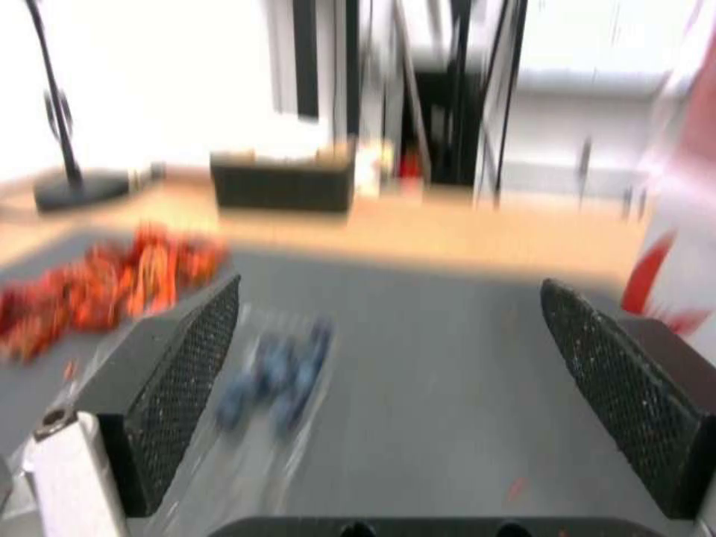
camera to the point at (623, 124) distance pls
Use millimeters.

2463 millimeters from the camera.

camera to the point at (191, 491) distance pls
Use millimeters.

242 millimeters from the camera.

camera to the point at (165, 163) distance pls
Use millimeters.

750 millimeters from the camera.

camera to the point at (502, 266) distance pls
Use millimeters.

476 millimeters from the camera.

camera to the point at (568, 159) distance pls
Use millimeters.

2600 millimeters from the camera.

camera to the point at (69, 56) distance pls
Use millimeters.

734 millimeters from the camera.

